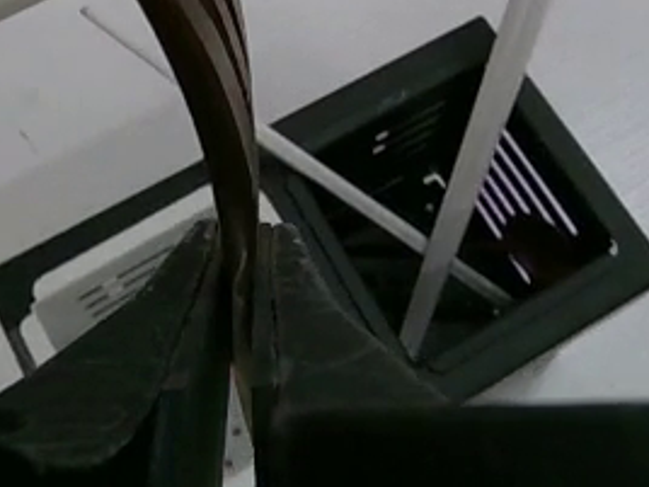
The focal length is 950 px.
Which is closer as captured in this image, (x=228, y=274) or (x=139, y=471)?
(x=139, y=471)

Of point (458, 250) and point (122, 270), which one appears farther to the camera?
point (458, 250)

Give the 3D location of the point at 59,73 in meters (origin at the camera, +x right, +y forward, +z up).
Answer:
(-0.130, 0.451, 0.083)

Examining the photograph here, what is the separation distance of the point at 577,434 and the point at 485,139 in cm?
28.7

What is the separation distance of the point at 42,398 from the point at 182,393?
0.013 meters

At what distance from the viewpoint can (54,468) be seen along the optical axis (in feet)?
0.141

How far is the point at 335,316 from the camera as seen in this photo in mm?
104

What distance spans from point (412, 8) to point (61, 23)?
176mm

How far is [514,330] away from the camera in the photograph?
29.3cm

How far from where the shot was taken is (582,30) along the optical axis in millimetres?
471

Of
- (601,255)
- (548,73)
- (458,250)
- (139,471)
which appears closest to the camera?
(139,471)

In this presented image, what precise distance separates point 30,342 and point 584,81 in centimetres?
30.0

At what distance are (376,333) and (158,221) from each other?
0.248 feet

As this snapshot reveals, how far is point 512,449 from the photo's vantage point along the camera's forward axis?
34mm

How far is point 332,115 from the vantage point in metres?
0.310

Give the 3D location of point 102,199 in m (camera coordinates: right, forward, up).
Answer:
(-0.102, 0.434, 0.020)

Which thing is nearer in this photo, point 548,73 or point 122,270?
point 122,270

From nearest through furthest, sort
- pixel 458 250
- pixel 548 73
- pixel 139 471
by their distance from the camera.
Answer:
1. pixel 139 471
2. pixel 458 250
3. pixel 548 73

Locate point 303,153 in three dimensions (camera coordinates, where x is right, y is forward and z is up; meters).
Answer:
(-0.007, 0.299, 0.029)

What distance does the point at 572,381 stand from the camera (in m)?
0.421

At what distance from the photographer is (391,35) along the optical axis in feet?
1.526

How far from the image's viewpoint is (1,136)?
0.440 meters

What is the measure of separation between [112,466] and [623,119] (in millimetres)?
436
